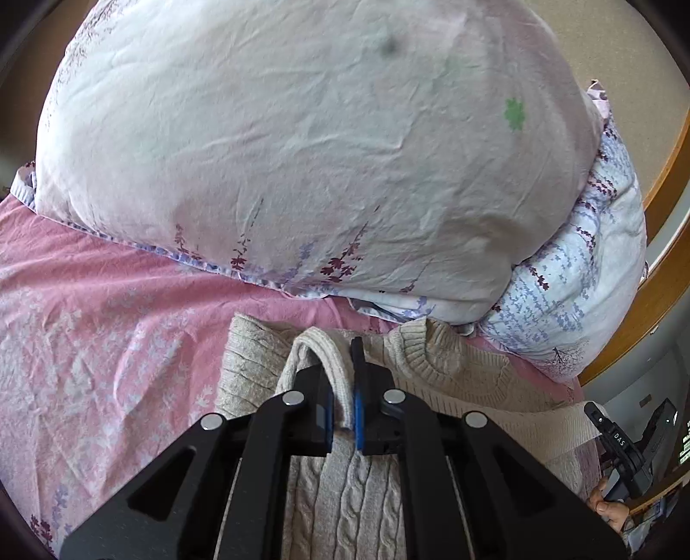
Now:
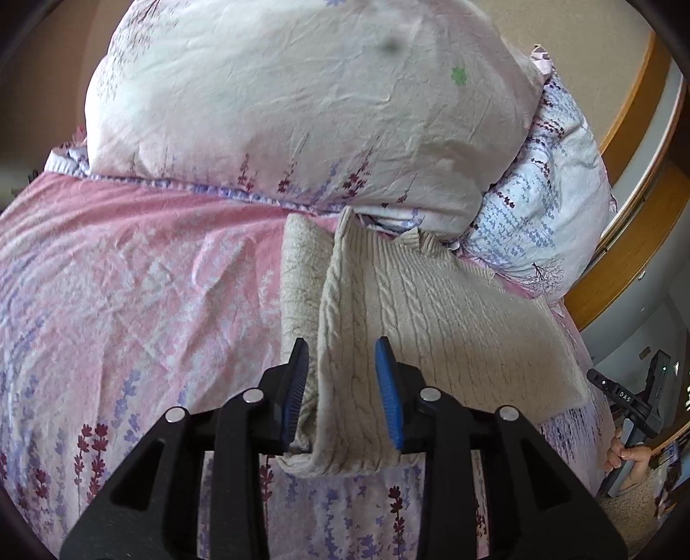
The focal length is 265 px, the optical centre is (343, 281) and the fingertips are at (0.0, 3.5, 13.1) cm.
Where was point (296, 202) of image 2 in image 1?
[262, 279]
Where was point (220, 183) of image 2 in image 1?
[162, 247]
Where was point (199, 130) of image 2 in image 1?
[118, 186]
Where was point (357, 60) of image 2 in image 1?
[351, 72]
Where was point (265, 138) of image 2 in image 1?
[198, 204]
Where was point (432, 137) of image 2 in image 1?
[465, 210]
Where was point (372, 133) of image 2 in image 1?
[367, 202]
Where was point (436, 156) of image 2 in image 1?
[465, 235]
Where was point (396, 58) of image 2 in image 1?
[420, 74]
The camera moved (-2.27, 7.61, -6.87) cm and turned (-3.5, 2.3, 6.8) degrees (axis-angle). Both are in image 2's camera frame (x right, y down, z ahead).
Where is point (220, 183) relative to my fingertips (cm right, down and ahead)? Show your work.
Same point in image 1: (162, 247)
Lens distortion: too large to triangulate
Estimated depth ≈ 22.0 cm
Right of the camera ≈ -11.7 cm
Down from the camera ≈ -9.3 cm
From the fingertips = (right, down, depth) − fingertips = (-11.7, -9.3, 22.0) − (0.0, 3.5, 13.1) = (-11.7, -12.8, 8.9) cm
Would closing now pinch that exact spot? no
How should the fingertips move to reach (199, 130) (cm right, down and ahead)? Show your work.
Same point in image 1: (118, 186)
Lens distortion: too large to triangulate
Estimated depth ≈ 16.3 cm
Right of the camera ≈ -11.5 cm
Down from the camera ≈ -12.0 cm
From the fingertips = (right, down, depth) − fingertips = (-11.5, -12.0, 16.3) − (0.0, 3.5, 13.1) = (-11.5, -15.5, 3.2) cm
Would closing now pinch that exact spot? no
